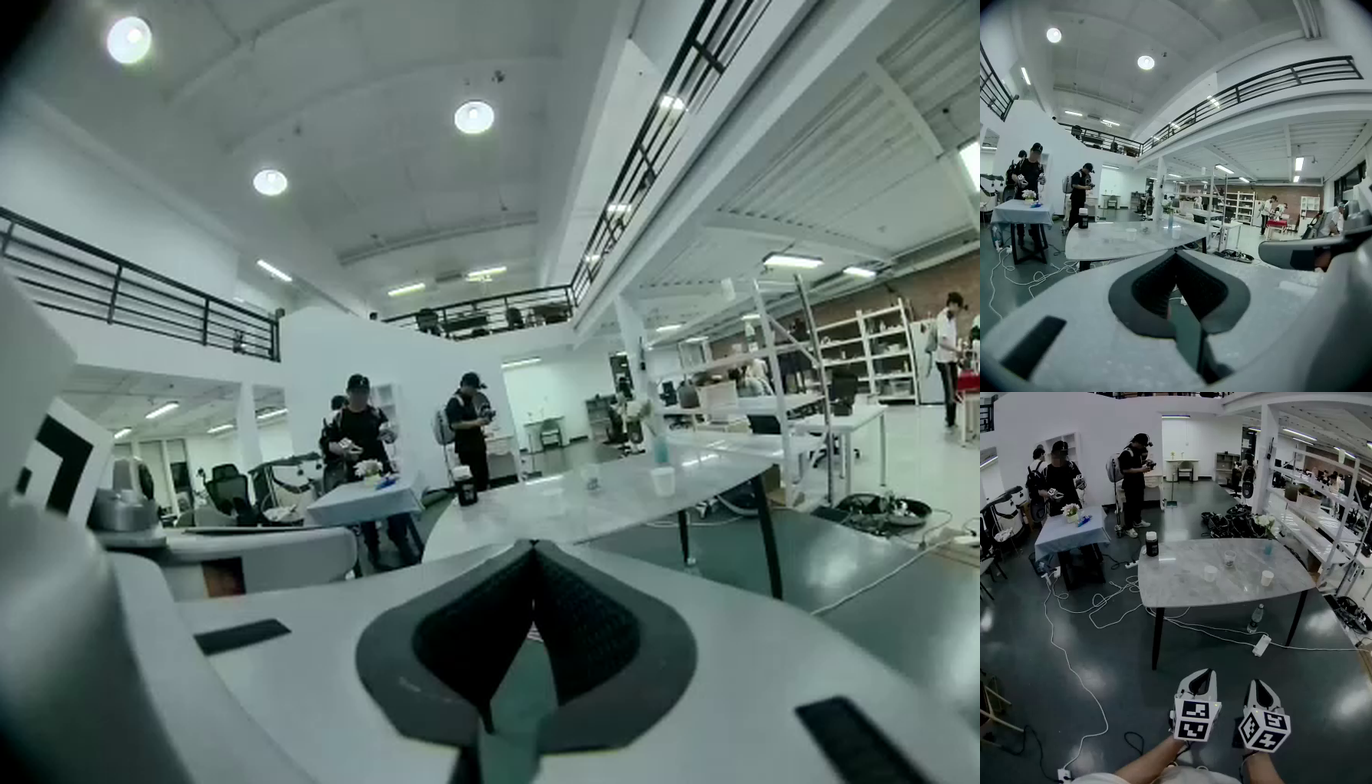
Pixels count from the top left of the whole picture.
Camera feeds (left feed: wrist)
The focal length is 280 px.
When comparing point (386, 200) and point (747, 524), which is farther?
point (386, 200)

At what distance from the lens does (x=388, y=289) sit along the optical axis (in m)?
7.34

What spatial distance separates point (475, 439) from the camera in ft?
9.63

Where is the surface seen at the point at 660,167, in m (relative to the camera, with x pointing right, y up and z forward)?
(1.530, 2.199, 1.954)

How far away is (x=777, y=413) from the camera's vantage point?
1279 mm

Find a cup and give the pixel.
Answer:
(665, 477)

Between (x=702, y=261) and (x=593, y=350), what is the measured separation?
3198mm

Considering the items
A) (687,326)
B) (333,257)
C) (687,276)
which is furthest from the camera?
(333,257)

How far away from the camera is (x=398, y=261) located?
6987 millimetres

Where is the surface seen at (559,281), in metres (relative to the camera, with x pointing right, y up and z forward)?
(1.669, 2.772, 6.579)

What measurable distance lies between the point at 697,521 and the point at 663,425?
1.88 m

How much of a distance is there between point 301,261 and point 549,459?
21.846ft

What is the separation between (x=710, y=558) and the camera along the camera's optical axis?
117.0 cm

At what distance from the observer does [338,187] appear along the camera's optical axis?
463.9 cm

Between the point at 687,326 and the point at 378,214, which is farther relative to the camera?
the point at 378,214

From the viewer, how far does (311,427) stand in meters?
4.18

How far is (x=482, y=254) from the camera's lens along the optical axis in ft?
23.03

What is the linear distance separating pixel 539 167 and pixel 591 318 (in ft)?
11.11
